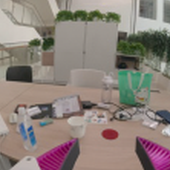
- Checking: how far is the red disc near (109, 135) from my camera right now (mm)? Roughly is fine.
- Looks like 665mm.
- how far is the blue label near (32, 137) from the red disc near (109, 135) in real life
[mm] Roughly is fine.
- My estimate is 389mm.
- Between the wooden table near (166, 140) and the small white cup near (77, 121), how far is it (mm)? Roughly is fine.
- 493mm
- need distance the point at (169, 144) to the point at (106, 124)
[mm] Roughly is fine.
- My estimate is 381mm.
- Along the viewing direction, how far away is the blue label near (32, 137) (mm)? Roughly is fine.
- Roughly 529mm.
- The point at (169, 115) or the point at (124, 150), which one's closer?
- It's the point at (124, 150).
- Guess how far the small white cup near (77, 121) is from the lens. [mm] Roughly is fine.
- The camera is 663mm from the small white cup near (77, 121).
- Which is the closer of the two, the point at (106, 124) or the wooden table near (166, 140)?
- That would be the wooden table near (166, 140).
